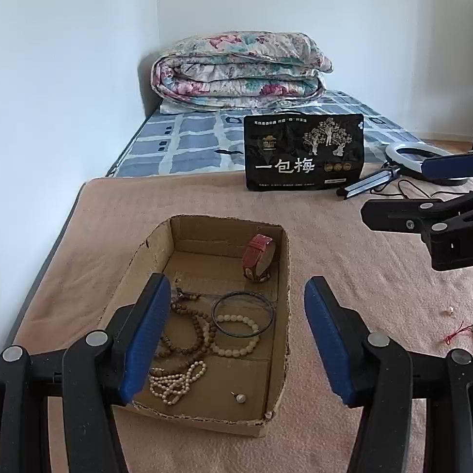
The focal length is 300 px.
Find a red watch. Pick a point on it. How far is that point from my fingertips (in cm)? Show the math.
Where the fingertips would meet: at (234, 282), depth ≈ 13.1 cm
Red watch: at (259, 257), depth ≈ 34.9 cm
Forward = object depth - fingertip depth = 34.9 - 13.1 = 21.8 cm
Right of the fingertips ≈ 2.8 cm
Down from the fingertips ≈ 2.7 cm
Straight-line distance = sqrt(forward^2 + right^2 + down^2) = sqrt(21.8^2 + 2.8^2 + 2.7^2) = 22.1 cm
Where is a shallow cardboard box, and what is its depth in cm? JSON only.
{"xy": [156, 246], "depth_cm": 38.6}
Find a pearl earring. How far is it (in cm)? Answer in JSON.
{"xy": [240, 397], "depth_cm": 24.4}
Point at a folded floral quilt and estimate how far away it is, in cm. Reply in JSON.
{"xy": [239, 69], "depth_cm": 111.9}
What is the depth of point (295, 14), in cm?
140.0
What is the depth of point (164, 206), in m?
0.549
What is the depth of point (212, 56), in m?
1.056
